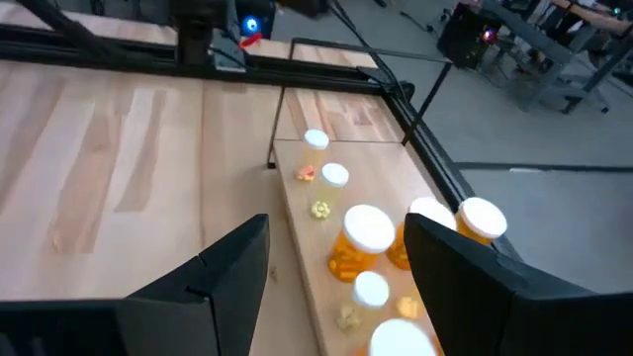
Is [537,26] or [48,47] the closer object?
[48,47]

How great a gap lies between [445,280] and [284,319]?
26.2 centimetres

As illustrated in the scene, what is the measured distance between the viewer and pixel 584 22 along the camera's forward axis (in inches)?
117.15

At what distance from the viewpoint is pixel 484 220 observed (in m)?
0.308

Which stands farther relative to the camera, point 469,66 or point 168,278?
point 469,66

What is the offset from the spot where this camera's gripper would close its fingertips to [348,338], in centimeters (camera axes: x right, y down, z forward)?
(1.6, 11.6, 15.6)

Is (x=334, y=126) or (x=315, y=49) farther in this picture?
(x=315, y=49)

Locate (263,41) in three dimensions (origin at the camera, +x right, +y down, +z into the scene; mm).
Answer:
(-121, -309, 718)

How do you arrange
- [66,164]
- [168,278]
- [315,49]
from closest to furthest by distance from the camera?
[168,278], [66,164], [315,49]

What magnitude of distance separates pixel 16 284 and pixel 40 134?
0.204 m

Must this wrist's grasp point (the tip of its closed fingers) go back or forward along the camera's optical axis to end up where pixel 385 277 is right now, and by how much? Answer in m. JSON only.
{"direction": "forward", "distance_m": 0.206}

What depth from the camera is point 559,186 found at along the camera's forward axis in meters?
2.498

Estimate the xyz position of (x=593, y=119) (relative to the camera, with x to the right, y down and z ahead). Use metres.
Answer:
(3.238, -0.683, 3.676)

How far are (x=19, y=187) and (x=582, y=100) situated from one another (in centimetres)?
510.9

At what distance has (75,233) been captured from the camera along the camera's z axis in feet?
1.034

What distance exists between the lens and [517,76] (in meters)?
3.790

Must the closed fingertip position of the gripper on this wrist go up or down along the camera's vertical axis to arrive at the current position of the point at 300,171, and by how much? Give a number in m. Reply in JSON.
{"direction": "up", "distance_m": 0.026}

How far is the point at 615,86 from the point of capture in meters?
4.511

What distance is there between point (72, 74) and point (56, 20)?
7.5 cm

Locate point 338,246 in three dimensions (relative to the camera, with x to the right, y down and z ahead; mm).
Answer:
(20, 63, 291)

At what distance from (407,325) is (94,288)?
0.273 meters

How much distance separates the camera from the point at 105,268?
0.299 m

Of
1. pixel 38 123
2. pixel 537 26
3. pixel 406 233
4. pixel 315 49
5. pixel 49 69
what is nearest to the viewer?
pixel 406 233

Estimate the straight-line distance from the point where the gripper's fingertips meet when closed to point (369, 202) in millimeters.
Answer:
278

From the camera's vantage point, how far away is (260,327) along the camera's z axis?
0.297 m

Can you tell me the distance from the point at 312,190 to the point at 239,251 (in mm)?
298

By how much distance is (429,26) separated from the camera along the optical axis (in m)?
4.235
